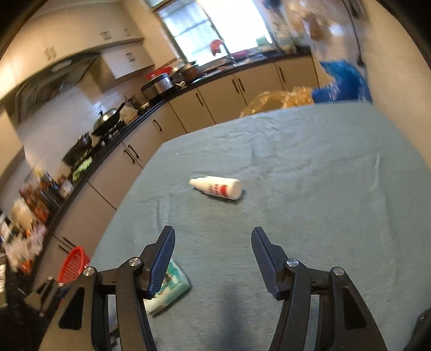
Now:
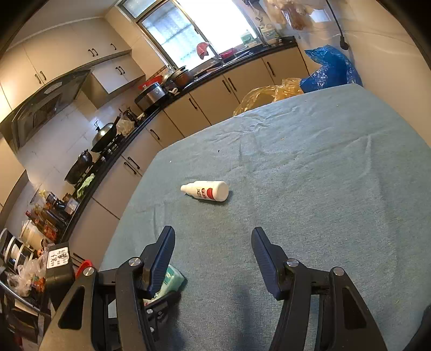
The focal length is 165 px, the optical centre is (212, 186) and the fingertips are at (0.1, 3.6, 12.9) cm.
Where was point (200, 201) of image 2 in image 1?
[209, 197]
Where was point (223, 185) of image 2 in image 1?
[238, 183]
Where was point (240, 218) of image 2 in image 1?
[254, 218]
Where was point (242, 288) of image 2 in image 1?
[254, 288]
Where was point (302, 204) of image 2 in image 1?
[314, 210]
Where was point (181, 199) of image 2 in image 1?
[188, 193]
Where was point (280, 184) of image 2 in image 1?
[294, 189]
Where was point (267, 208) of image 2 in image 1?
[281, 211]
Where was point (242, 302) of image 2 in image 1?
[253, 303]
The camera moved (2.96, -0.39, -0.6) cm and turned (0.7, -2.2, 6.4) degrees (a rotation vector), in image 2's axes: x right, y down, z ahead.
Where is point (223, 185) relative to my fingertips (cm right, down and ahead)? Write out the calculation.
In image 1: (238, 183)
Lens distortion: small
With the camera's turn undone = (238, 183) rotated by (-0.7, 2.2, -6.4) degrees = (244, 182)
Disparity in x = 244 − 223 = 21 px
Pixels from centre = 244 − 212 = 32 px
Depth = (focal length × move right − pixels from centre × move ahead) ÷ disparity = (165 × 2.96 − 32 × (-0.6)) ÷ 21 = (488.4 − (-19.2)) ÷ 21 = 507.6 ÷ 21 = 24.2 cm
Right of the camera = (x − centre x) × depth ÷ focal length = (223 − 212) × 24.2 ÷ 165 = 1.6 cm
Down from the camera = (y − centre y) × depth ÷ focal length = (185 − 186) × 24.2 ÷ 165 = -0.1 cm
From the fingertips = (right, down, depth) − fingertips = (1.6, -0.1, 24.2) − (0.1, 3.6, 12.9) = (1.5, -3.7, 11.3) cm
Is that point where the fingertips would close? no
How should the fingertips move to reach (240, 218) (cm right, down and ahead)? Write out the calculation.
In image 1: (254, 218)
Lens distortion: small
With the camera's turn undone = (254, 218) rotated by (-0.7, 2.2, -6.4) degrees = (264, 215)
Disparity in x = 264 − 240 = 24 px
Pixels from centre = 264 − 212 = 52 px
Depth = (focal length × move right − pixels from centre × move ahead) ÷ disparity = (165 × 2.96 − 52 × (-0.6)) ÷ 24 = (488.4 − (-31.2)) ÷ 24 = 519.6 ÷ 24 = 21.7 cm
Right of the camera ≈ 3.8 cm
Down from the camera ≈ 4.3 cm
From the fingertips = (right, down, depth) − fingertips = (3.8, 4.3, 21.7) − (0.1, 3.6, 12.9) = (3.7, 0.7, 8.8) cm
Is that point where the fingertips would close? no
